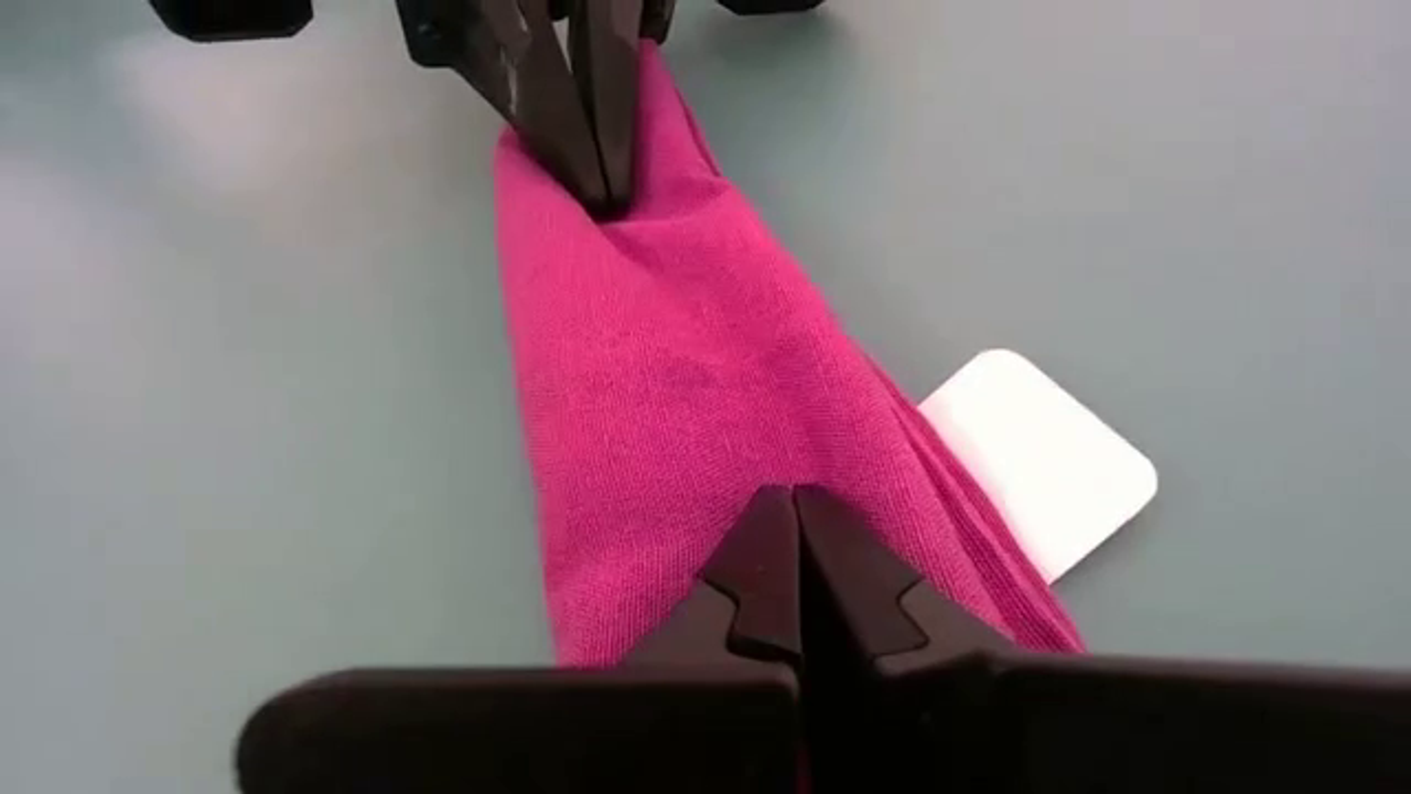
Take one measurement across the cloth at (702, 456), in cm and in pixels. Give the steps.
Actual size: about 6.5 cm
Edge pixels: (545, 573), (854, 345)
Size in the image = sqrt((854 - 545)^2 + (573 - 345)^2) = 384 px
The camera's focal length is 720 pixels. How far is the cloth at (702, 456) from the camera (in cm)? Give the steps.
Depth = focal length * actual size / size in the image = 720 * 6.5 / 384 = 12.2 cm
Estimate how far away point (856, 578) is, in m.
0.074
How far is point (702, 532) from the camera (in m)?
0.112
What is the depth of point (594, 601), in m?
0.109
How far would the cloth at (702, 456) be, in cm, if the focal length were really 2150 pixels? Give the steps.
Depth = focal length * actual size / size in the image = 2150 * 6.5 / 384 = 36.4 cm
